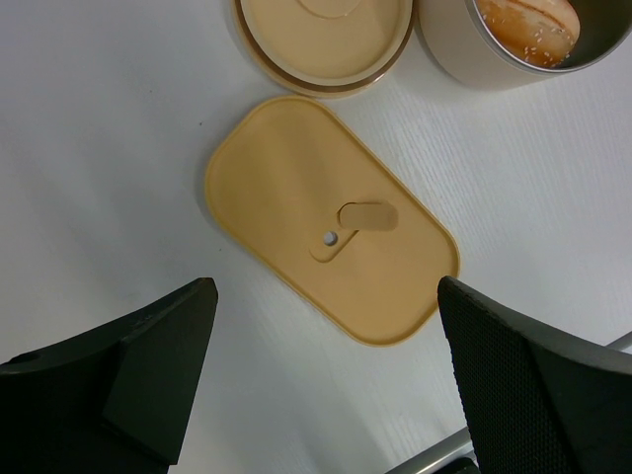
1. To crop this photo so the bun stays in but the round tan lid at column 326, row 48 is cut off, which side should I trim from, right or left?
Left.
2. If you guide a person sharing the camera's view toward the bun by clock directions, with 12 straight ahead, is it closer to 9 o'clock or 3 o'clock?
3 o'clock.
